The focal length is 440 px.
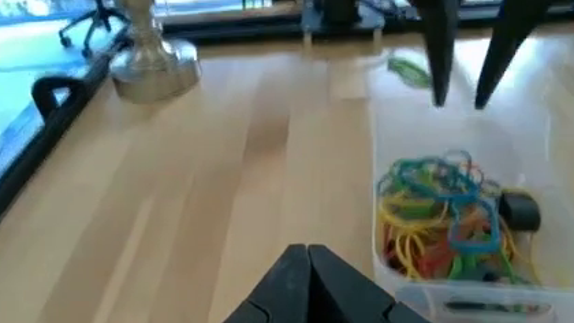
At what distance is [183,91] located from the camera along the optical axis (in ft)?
2.043

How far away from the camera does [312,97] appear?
575 mm

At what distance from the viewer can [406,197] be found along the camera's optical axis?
373mm

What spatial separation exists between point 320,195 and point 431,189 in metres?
0.102

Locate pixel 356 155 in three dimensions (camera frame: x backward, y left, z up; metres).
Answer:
(-0.471, -0.072, 0.006)

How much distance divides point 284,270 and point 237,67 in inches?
23.81

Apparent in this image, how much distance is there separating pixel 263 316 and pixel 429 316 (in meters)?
0.253

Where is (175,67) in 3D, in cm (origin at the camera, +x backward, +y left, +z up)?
(-61.2, 15.4, 12.8)

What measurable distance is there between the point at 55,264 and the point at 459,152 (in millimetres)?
404

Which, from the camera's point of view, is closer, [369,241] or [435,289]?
[435,289]

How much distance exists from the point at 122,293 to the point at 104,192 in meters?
0.144

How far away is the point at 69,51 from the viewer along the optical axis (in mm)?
3365

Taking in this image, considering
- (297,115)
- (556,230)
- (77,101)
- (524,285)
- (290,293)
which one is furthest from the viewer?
(77,101)

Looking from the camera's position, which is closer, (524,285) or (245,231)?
(524,285)

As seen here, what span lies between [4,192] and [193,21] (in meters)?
0.470

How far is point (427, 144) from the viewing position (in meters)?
0.476

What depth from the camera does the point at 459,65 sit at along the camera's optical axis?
24.01 inches

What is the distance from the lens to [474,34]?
0.684 meters

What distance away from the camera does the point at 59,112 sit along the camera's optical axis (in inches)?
22.64

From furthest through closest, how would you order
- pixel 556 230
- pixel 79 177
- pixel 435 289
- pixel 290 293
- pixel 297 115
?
pixel 297 115 → pixel 79 177 → pixel 556 230 → pixel 435 289 → pixel 290 293

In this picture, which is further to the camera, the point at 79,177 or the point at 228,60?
the point at 228,60

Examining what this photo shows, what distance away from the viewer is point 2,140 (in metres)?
2.568

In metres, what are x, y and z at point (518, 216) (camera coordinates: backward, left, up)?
(-0.341, -0.176, -0.043)
